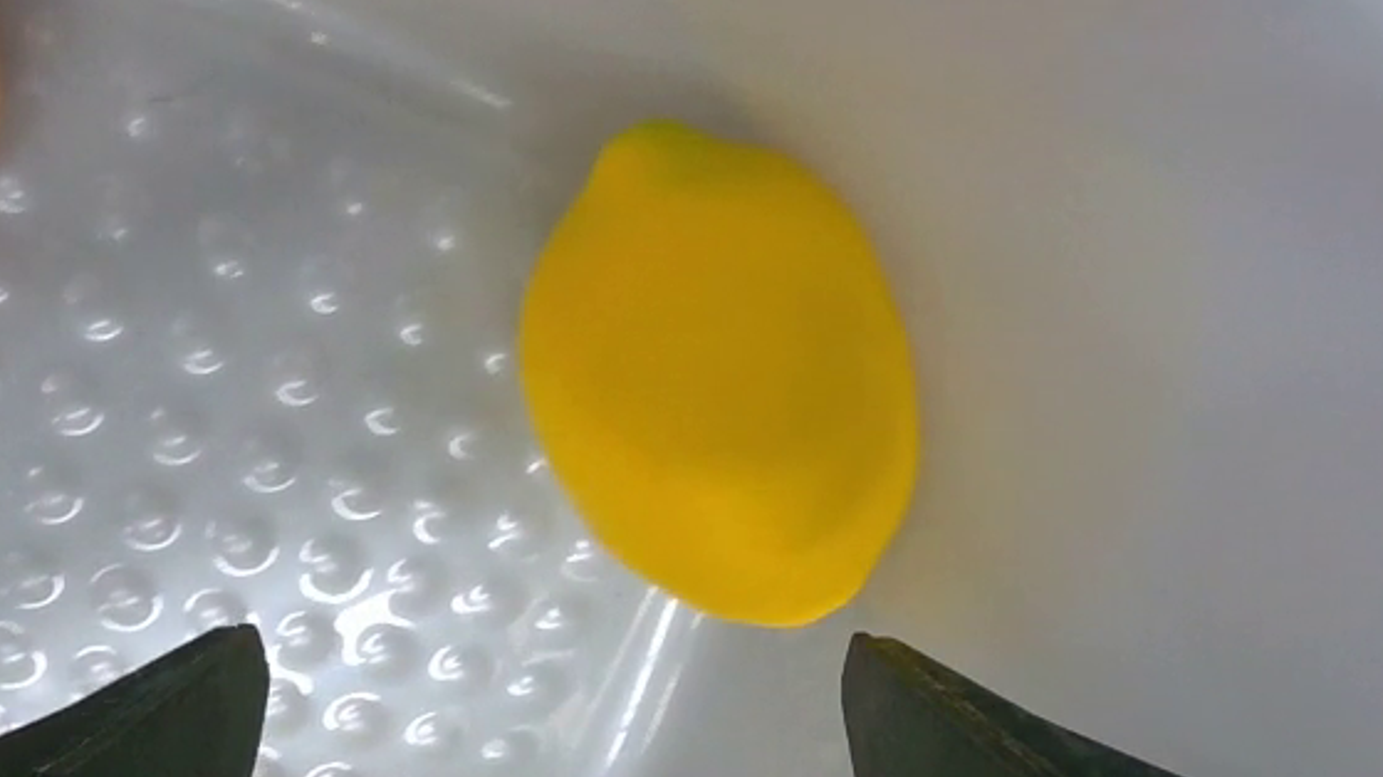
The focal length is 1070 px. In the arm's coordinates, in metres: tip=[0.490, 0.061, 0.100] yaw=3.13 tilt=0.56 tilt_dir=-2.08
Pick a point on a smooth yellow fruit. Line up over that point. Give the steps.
Smooth yellow fruit: at (711, 332)
Where the gripper would land: (442, 486)
Gap right in the image ≈ 0.030 m
Gap up in the image ≈ 0.041 m
Image right, in the arm's axes = (cos(yaw), sin(yaw)) = (cos(3.13), sin(3.13)) = (-1.000, 0.012)
Image up, in the arm's axes = (-sin(yaw), cos(yaw)) = (-0.012, -1.000)
Move = gap right × image right + gap up × image up = 0.030 × (-1.000, 0.012) + 0.041 × (-0.012, -1.000) = (-0.030, -0.041) m
Goal = tip + move = (0.490, 0.061) + (-0.030, -0.041) = (0.460, 0.020) m
Distance to move = √((-0.030)² + (-0.041)²) = 0.051 m
Lined up already (within 0.02 m)? 0.051 ≥ 0.02, so no
